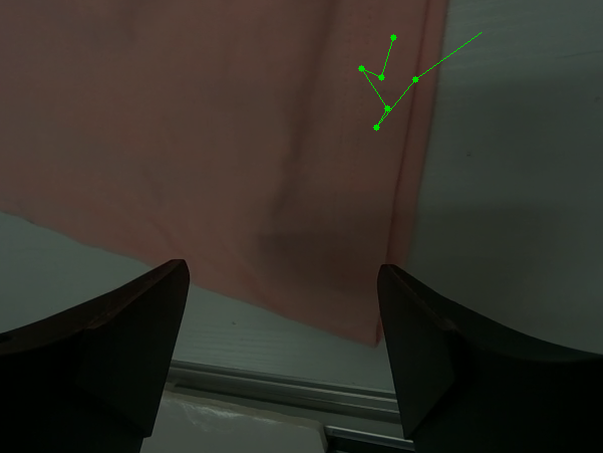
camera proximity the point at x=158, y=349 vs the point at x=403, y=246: The point at x=158, y=349.
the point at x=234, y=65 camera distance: 16 cm.
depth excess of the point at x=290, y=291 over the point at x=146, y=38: 4 cm.
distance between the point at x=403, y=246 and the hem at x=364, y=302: 4 cm.
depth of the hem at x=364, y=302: 19 cm.
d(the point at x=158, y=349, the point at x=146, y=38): 13 cm.
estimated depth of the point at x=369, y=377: 22 cm.
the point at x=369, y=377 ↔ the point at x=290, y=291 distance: 7 cm.
